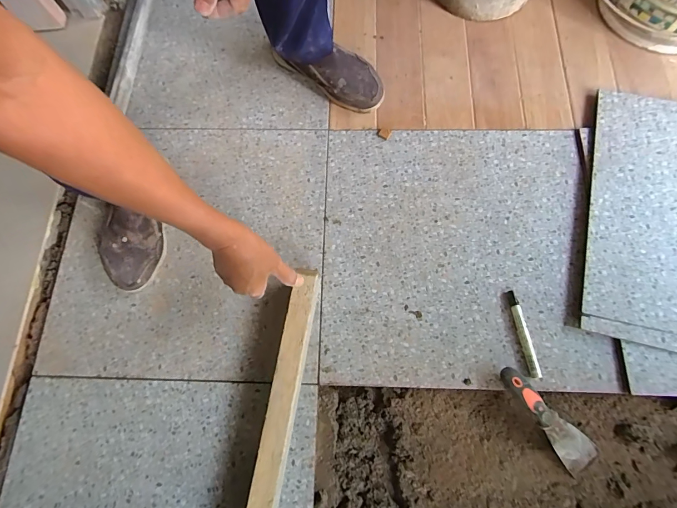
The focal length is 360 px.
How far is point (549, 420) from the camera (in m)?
0.56
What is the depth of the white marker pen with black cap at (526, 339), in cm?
60.7
